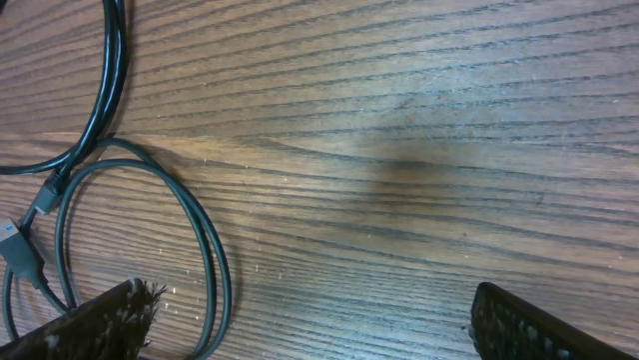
Is the plug near [18, 251] left or right of the gripper, and by how much (centimeters)?
Answer:
Left 19.0 cm
What advance is still needed to bring the fingertips level with the plug near [18, 251] (centimeters)?
Answer:
9.3 cm
